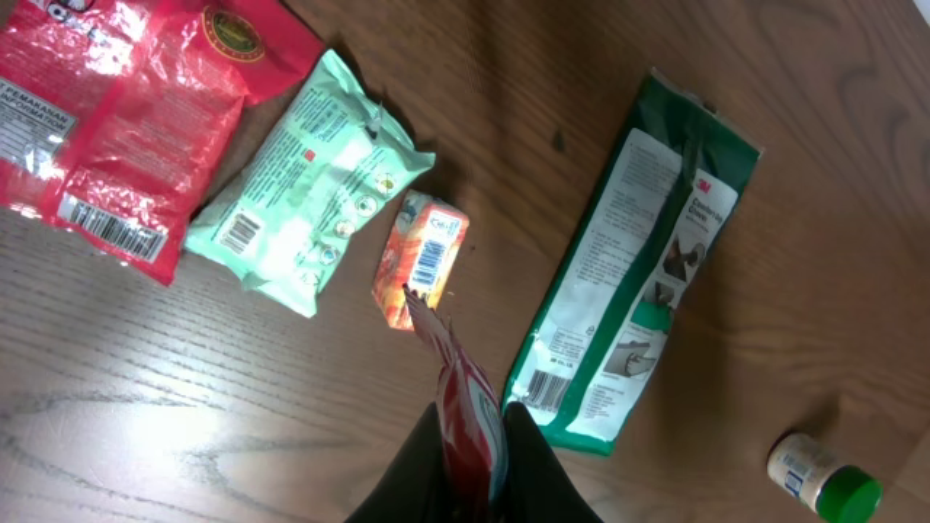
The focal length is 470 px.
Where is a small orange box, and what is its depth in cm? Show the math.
Position in the image: (423, 260)
Opposite edges: (391, 327), (439, 201)
Span in pixels = √((439 − 391)² + (327 − 201)²) = 135 px
Physical span ≈ 7.7 cm
Depth = focal length × physical span ÷ span in pixels = 470 × 7.7 ÷ 135 = 26.8 cm
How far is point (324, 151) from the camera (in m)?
0.25
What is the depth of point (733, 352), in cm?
46.8
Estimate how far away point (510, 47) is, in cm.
29.7
